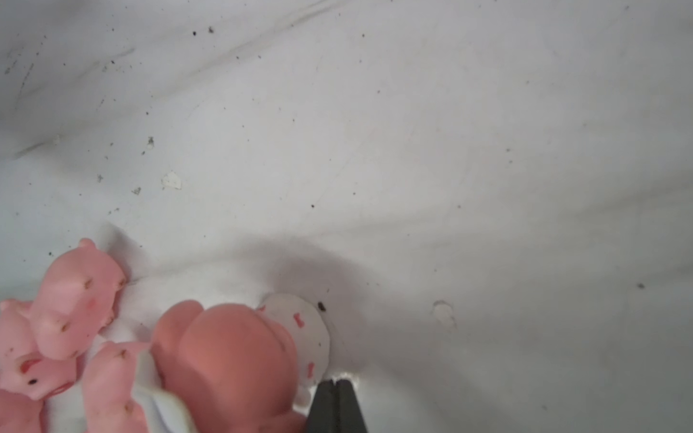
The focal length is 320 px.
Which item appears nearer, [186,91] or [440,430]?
[440,430]

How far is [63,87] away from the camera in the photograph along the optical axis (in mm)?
186

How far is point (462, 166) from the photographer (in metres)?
0.119

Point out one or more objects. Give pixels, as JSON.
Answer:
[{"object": "pink-and-white toy", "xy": [232, 379]}]

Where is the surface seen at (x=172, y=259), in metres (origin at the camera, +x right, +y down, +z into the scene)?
(-0.085, 0.019, 0.152)

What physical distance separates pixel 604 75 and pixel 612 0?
2.4 centimetres

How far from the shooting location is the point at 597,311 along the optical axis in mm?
105

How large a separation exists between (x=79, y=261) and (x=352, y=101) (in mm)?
141

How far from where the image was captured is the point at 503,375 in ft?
0.364

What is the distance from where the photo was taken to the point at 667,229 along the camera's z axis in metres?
0.102

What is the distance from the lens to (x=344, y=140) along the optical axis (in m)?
0.132

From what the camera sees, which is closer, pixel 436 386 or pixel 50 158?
pixel 436 386

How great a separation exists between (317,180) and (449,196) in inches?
2.08

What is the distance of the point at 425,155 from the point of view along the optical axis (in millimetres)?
123

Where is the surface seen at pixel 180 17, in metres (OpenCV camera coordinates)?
(-0.087, -0.097, 0.163)

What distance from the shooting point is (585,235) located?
0.107 metres

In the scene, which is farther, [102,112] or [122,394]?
[102,112]
